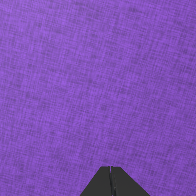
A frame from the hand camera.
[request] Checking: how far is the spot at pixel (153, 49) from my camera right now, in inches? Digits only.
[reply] 5.0
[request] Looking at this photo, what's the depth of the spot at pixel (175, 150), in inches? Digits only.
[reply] 5.4
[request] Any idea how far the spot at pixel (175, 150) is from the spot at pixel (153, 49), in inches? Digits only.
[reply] 4.1
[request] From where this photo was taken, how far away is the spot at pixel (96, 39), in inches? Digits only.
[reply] 5.0
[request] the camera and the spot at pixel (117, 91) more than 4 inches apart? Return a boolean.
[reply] true
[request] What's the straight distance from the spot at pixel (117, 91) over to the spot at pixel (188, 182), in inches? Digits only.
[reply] 4.7
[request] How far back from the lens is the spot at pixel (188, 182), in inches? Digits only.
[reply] 5.5
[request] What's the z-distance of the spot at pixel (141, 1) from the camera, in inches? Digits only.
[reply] 4.9
